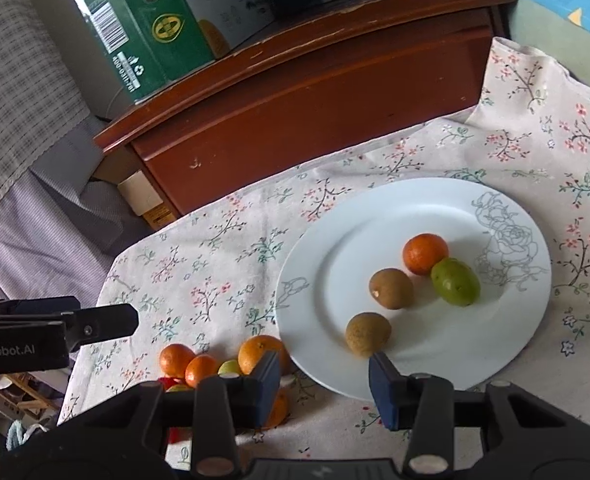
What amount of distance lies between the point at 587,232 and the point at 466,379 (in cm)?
15.8

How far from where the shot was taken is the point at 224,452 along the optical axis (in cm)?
5.9

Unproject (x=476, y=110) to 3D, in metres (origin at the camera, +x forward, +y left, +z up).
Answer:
(0.358, -0.202, 0.153)

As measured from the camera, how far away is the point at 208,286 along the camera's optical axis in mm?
356

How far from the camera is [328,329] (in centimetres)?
24.8

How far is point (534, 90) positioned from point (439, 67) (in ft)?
0.343

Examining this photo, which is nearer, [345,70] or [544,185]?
[544,185]

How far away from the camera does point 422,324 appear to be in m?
0.221

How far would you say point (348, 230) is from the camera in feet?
1.027

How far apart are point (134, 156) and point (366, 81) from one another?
0.289 metres

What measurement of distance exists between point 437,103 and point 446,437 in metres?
0.382

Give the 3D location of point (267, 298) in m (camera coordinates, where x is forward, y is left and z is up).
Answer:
(0.309, 0.024, -0.050)

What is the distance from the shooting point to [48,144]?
0.516 metres

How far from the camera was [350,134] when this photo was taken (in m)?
0.396

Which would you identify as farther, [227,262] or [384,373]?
[227,262]

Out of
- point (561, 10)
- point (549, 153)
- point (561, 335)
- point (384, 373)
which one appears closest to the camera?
point (384, 373)

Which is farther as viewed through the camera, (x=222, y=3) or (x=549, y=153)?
(x=222, y=3)

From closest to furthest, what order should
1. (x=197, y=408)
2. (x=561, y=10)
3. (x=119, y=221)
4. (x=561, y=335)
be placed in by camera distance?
(x=197, y=408)
(x=561, y=335)
(x=561, y=10)
(x=119, y=221)

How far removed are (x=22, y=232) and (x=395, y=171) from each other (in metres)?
0.610

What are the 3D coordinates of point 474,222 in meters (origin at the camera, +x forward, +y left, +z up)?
(0.261, -0.141, 0.016)

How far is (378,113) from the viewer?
37.8 centimetres

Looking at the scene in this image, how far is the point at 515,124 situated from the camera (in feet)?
1.057

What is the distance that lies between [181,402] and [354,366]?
15.0cm
